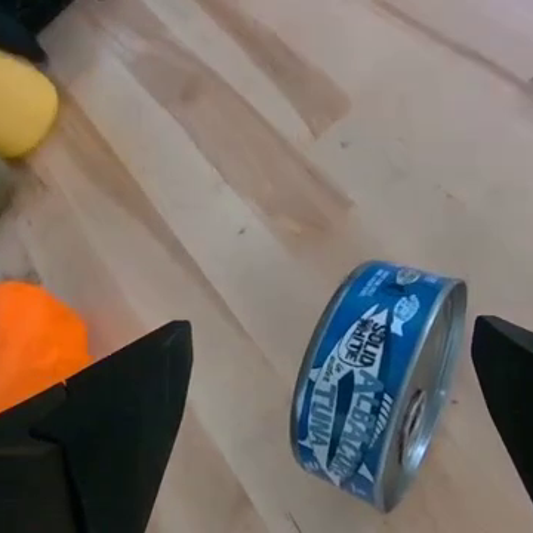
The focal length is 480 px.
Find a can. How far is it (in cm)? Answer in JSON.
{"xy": [375, 376], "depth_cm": 13.9}
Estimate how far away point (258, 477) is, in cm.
22.5
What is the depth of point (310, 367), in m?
0.15
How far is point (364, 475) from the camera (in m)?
0.14
